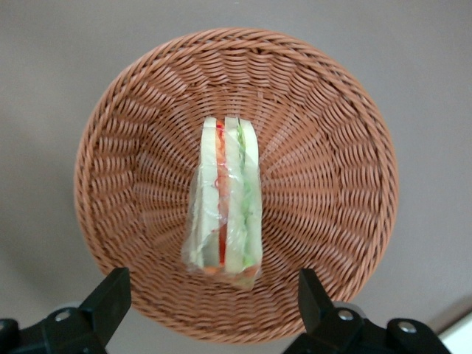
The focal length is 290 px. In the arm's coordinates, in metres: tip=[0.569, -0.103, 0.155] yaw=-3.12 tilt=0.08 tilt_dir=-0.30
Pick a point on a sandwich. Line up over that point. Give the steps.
Sandwich: pixel (225, 207)
Where the gripper would land: (223, 251)
Gap right in the picture ≈ 0.001 m
Gap up in the picture ≈ 0.027 m
Picture right, in the arm's axes = (cos(yaw), sin(yaw)) = (cos(-3.12), sin(-3.12)) = (-1.000, -0.022)
Picture up, in the arm's axes = (-sin(yaw), cos(yaw)) = (0.022, -1.000)
Move = gap right × picture right + gap up × picture up = 0.001 × (-1.000, -0.022) + 0.027 × (0.022, -1.000) = (0.000, -0.027) m
Goal = tip + move = (0.569, -0.103) + (0.000, -0.027) = (0.569, -0.130) m
Length of the move = √(0.000² + (-0.027)²) = 0.027 m
Lined up before moving (within 0.02 m)? 0.027 ≥ 0.02, so no
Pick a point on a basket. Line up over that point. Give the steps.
Basket: pixel (332, 147)
Where the gripper would land: (223, 251)
Gap right in the picture ≈ 0.099 m
Gap up in the picture ≈ 0.066 m
Picture right, in the arm's axes = (cos(yaw), sin(yaw)) = (cos(-3.12), sin(-3.12)) = (-1.000, -0.022)
Picture up, in the arm's axes = (-sin(yaw), cos(yaw)) = (0.022, -1.000)
Move = gap right × picture right + gap up × picture up = 0.099 × (-1.000, -0.022) + 0.066 × (0.022, -1.000) = (-0.098, -0.068) m
Goal = tip + move = (0.569, -0.103) + (-0.098, -0.068) = (0.471, -0.171) m
Length of the move = √((-0.098)² + (-0.068)²) = 0.119 m
Lined up before moving (within 0.02 m)? 0.119 ≥ 0.02, so no
